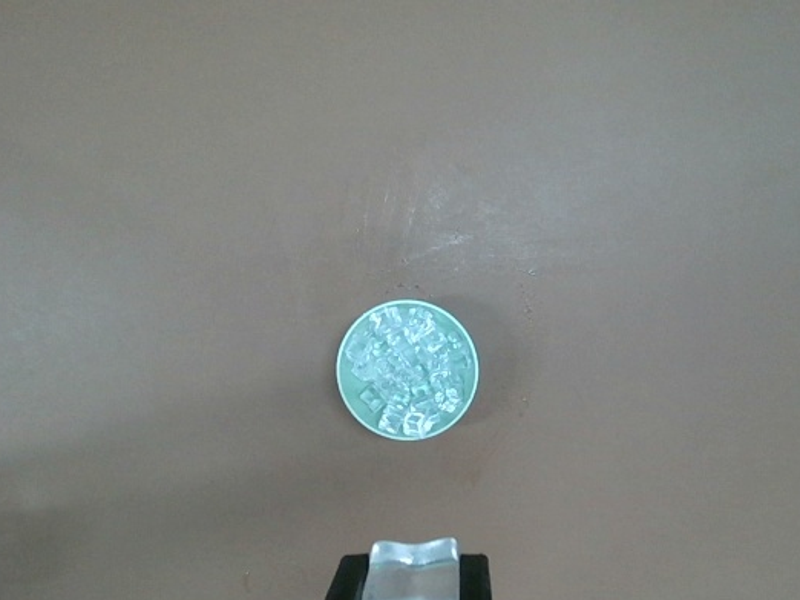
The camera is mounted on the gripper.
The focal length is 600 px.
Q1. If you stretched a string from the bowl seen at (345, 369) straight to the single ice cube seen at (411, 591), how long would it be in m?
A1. 0.437 metres

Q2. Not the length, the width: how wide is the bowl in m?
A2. 0.135 metres

